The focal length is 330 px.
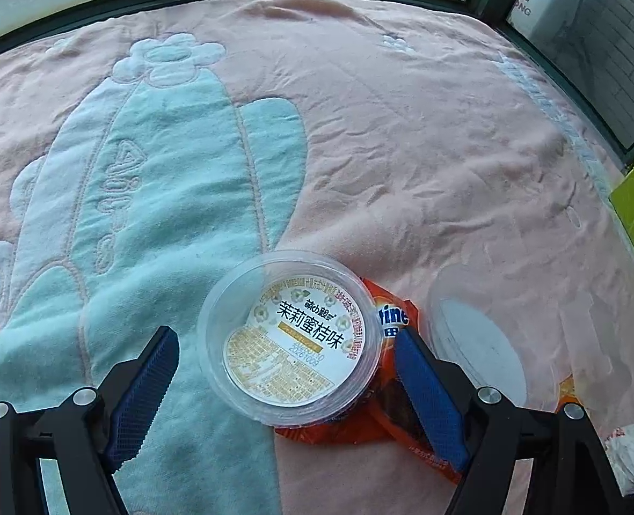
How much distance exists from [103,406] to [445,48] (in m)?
0.48

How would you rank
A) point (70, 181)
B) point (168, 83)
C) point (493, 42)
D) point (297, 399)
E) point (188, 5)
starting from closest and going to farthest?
point (297, 399) < point (70, 181) < point (168, 83) < point (188, 5) < point (493, 42)

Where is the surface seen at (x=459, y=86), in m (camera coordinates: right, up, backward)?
(0.162, 0.183, -0.304)

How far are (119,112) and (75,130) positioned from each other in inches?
1.40

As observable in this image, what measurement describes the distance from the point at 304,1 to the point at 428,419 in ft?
1.36

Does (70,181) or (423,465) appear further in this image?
(70,181)

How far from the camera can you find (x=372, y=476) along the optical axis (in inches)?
5.12

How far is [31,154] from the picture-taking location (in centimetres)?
15.8

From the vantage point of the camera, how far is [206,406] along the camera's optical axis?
0.13m

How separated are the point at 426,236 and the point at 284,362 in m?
0.12

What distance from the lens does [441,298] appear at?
17.7 centimetres

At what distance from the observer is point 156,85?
20.8 cm

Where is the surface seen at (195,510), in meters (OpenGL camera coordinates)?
(-0.049, -0.112, -0.106)

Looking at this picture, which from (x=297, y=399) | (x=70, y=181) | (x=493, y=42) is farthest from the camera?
(x=493, y=42)

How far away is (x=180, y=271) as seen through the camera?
14.9cm

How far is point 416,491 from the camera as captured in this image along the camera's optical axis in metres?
0.13

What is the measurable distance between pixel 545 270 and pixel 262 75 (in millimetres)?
272

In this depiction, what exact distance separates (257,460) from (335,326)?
0.07m

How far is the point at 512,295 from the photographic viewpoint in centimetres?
19.3

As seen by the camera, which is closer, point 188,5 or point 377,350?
point 377,350

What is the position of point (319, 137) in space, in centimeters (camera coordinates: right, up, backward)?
(0.2, 8.1, -21.4)

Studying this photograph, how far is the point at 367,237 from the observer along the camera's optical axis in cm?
18.3

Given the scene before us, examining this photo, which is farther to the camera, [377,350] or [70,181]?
[70,181]
